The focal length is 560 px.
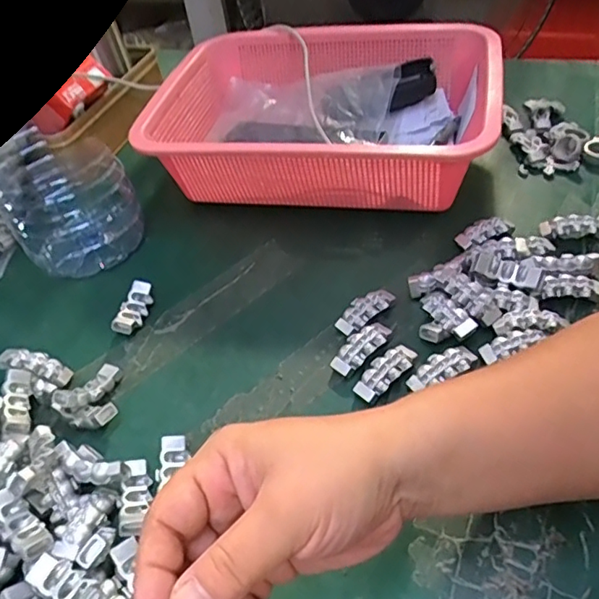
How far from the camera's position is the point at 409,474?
0.759 feet

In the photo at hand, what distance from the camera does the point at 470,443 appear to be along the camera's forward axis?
9.42 inches

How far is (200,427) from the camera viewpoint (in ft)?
1.204

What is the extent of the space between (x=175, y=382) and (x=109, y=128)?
1.122 ft

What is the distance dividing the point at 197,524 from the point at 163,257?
298mm

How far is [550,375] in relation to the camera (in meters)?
0.268

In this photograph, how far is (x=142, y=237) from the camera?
0.509 meters

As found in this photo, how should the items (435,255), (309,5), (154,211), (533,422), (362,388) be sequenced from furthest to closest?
(309,5) > (154,211) > (435,255) > (362,388) > (533,422)

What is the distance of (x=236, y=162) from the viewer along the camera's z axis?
0.459 m

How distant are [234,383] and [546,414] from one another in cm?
20.5

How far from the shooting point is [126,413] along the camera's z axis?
38.2cm

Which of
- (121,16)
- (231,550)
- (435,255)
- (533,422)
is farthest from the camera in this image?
(121,16)

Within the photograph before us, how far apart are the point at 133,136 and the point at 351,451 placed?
35.3 cm

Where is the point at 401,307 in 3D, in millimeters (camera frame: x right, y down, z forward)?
(75, 6, 412)

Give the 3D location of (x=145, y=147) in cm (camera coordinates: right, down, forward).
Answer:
(-12.8, -12.6, 46.6)

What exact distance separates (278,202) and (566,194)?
0.802ft

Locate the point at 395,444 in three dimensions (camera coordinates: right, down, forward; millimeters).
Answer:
(39, 59, 231)

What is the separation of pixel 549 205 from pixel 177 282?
0.317m

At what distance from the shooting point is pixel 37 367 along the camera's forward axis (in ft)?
1.281

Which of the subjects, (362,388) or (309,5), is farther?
(309,5)

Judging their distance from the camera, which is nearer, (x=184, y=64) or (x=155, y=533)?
(x=155, y=533)

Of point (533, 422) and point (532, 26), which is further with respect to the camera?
point (532, 26)

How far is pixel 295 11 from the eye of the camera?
0.699 m
